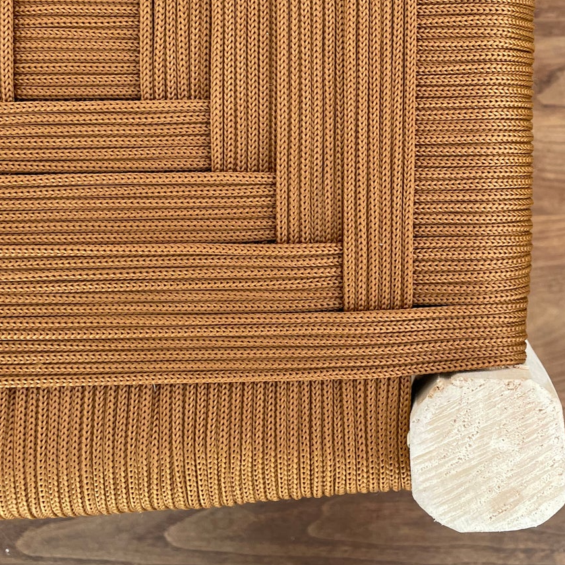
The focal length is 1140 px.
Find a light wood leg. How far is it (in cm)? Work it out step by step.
Position in the image: (489, 449)
Opposite edges: (477, 531), (528, 347)
Size in pixels = sqrt((528 - 477)^2 + (531 - 347)^2) = 191 px
Physical size ≈ 7.0 cm
Distance from the camera = focal length * physical size / size in pixels = 1140 * 7.0 / 191 = 41.8 cm
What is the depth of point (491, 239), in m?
0.424
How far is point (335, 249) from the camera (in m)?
0.416
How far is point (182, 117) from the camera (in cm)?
41.0
